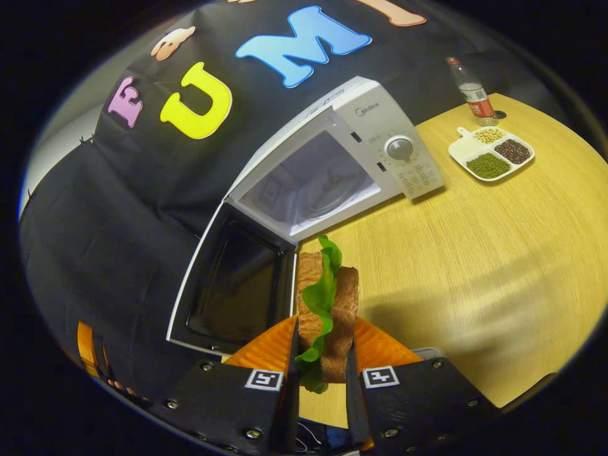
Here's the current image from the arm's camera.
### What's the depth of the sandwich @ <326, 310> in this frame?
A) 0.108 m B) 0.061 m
A)

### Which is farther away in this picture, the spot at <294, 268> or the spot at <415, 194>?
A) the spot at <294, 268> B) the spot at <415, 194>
A)

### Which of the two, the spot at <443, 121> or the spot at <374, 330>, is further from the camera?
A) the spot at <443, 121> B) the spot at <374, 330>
A)

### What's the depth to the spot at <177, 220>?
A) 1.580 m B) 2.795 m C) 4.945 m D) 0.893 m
D)

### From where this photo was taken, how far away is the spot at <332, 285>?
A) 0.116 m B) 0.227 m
A)

